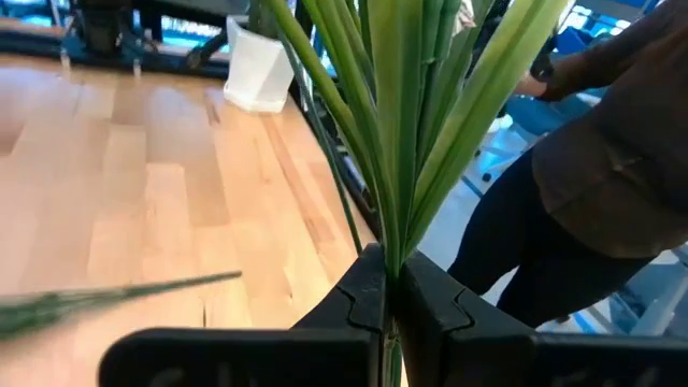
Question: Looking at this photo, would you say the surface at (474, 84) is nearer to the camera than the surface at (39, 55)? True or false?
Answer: true

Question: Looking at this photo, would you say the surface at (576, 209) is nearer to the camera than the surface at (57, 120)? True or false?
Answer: false

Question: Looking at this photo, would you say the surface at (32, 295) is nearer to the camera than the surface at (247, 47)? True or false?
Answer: true

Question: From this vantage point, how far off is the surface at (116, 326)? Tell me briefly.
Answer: Close to 30.3 cm.

